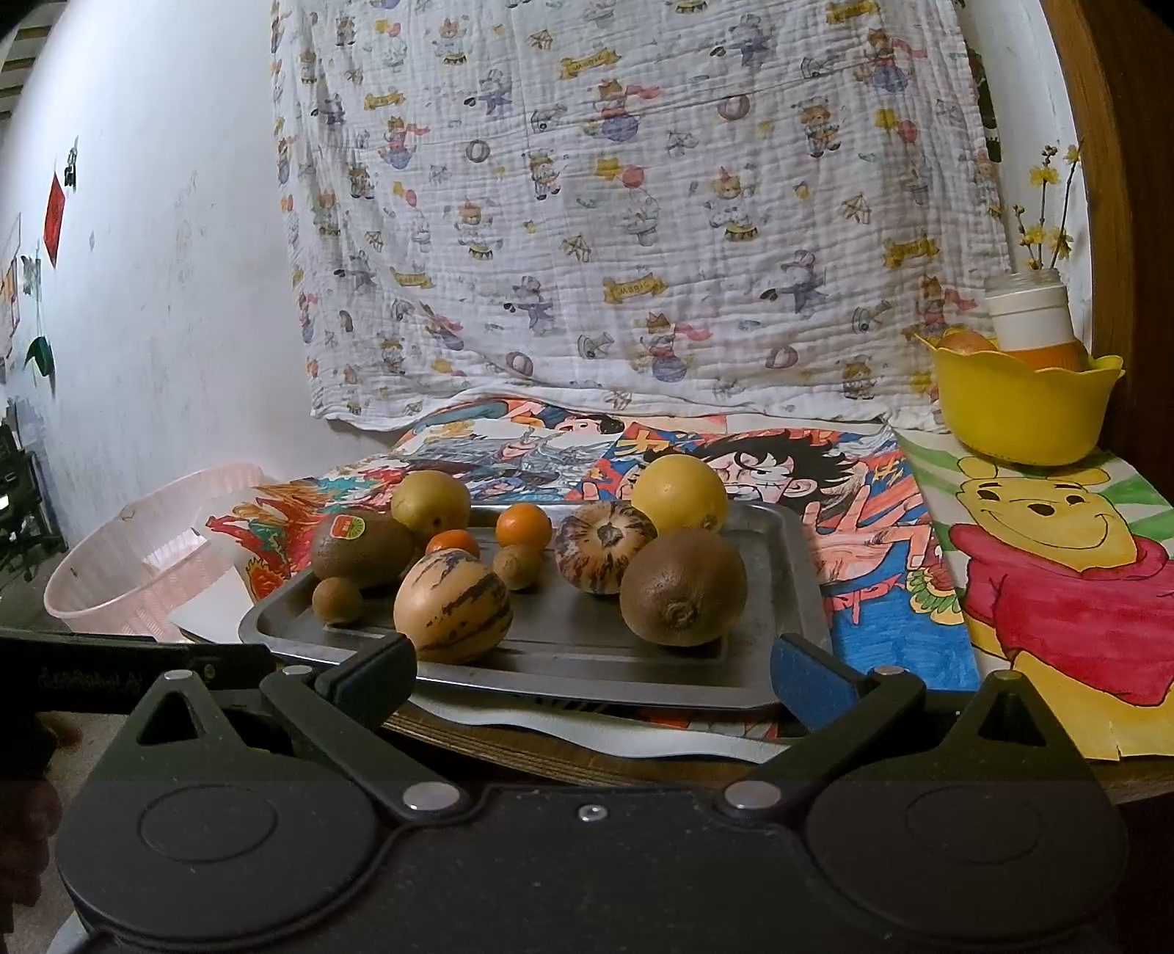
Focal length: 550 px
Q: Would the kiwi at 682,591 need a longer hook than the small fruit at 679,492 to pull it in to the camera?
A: no
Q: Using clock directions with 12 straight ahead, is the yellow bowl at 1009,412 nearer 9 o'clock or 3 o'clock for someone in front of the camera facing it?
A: 9 o'clock
